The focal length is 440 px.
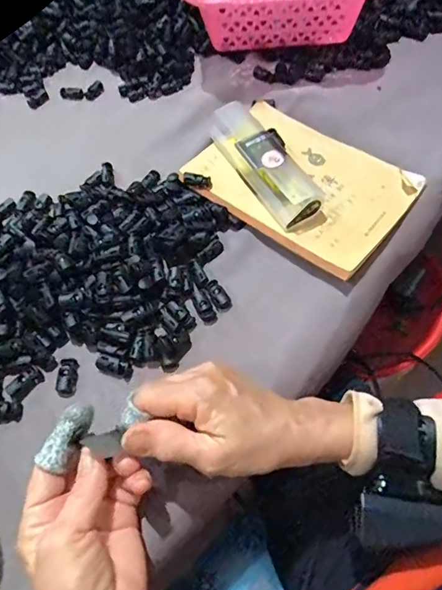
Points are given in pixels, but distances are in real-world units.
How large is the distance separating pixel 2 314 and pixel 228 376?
20.3 cm

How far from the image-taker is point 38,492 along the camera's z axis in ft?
0.94

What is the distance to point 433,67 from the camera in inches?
20.32

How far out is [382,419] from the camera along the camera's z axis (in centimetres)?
29.2

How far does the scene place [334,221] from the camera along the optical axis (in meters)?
0.41

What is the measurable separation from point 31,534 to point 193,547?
0.660 ft

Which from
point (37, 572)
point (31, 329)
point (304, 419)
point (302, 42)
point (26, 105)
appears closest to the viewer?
point (37, 572)

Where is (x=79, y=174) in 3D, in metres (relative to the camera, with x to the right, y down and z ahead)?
(-0.165, -0.142, 0.519)

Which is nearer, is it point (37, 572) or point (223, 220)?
point (37, 572)

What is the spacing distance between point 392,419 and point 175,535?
16.7 cm

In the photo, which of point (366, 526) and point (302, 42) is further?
point (302, 42)

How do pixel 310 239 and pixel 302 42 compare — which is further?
pixel 302 42

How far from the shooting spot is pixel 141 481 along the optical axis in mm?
273

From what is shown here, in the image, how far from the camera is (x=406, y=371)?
1.745ft

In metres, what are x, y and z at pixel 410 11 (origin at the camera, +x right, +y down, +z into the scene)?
(0.241, -0.361, 0.532)

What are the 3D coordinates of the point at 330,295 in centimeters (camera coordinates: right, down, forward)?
(9.7, 0.0, 38.5)

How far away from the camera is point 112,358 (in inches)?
14.21

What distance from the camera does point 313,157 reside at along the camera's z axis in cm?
44.9

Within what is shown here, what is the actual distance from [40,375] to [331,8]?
1.517ft

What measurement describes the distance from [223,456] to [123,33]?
528 millimetres

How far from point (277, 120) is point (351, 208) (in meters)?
0.14

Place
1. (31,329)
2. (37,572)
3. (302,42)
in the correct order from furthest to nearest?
1. (302,42)
2. (31,329)
3. (37,572)

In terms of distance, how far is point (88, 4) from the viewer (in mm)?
572
